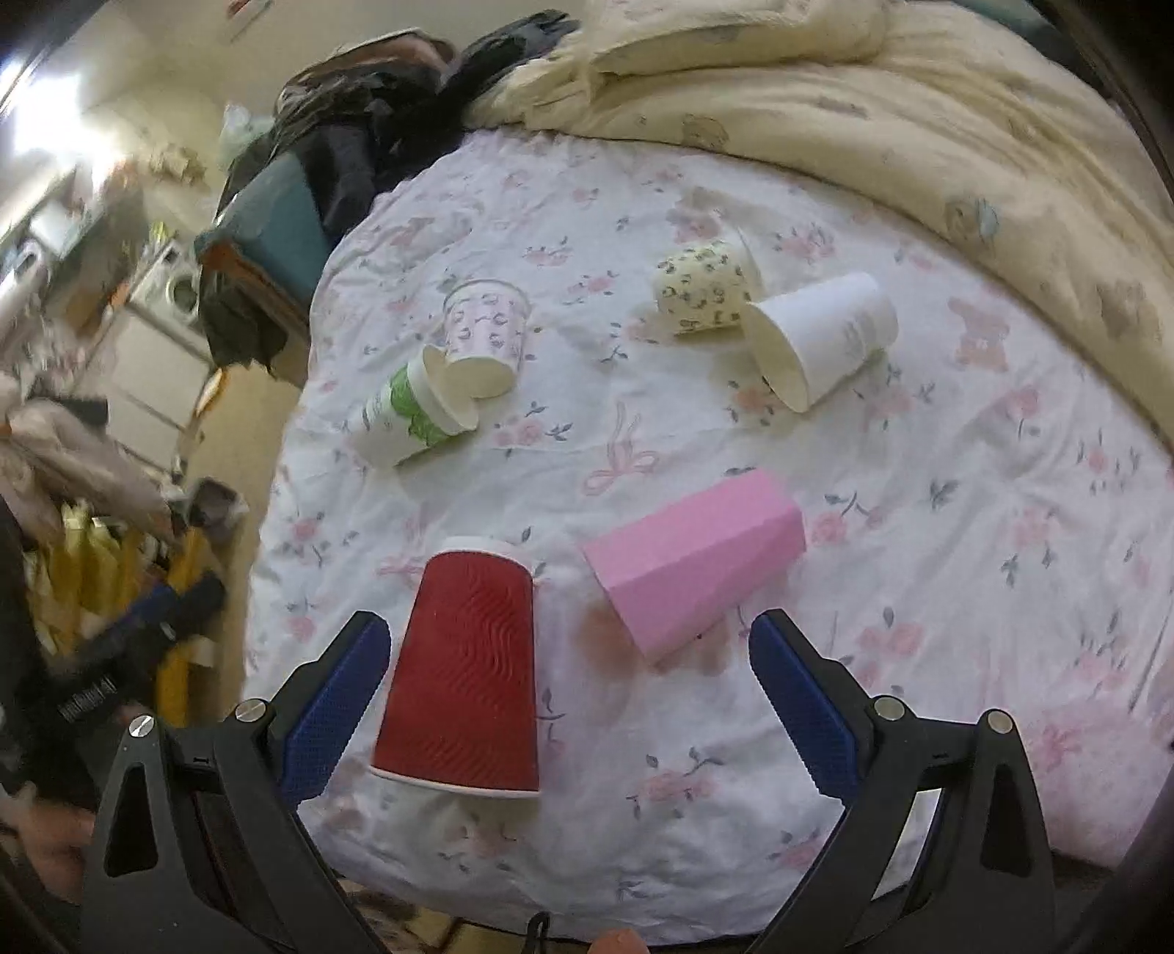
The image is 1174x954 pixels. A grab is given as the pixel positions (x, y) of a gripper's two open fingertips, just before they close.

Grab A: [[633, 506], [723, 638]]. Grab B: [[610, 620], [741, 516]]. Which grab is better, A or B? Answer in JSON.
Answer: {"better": "A", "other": "slips"}

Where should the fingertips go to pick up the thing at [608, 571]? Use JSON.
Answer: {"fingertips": [[666, 492], [751, 622]]}

